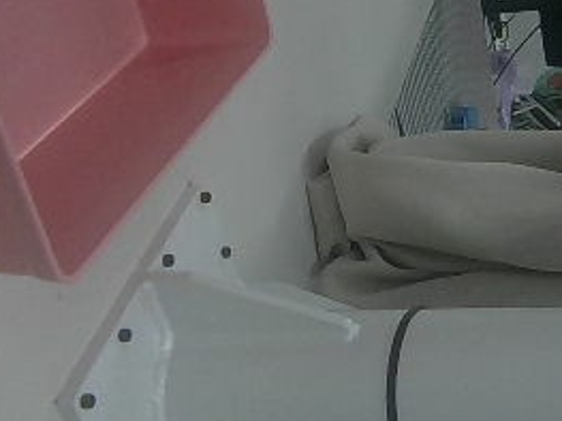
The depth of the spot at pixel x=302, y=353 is 0.729 m.
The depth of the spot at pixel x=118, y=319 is 0.717 m.
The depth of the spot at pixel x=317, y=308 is 0.725 m.
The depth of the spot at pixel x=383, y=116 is 1.395 m.
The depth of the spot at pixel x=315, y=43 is 1.135 m.
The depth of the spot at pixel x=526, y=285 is 1.038 m.
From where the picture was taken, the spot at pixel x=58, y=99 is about 0.673 m away.
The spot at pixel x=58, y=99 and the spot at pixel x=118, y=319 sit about 0.159 m from each other.
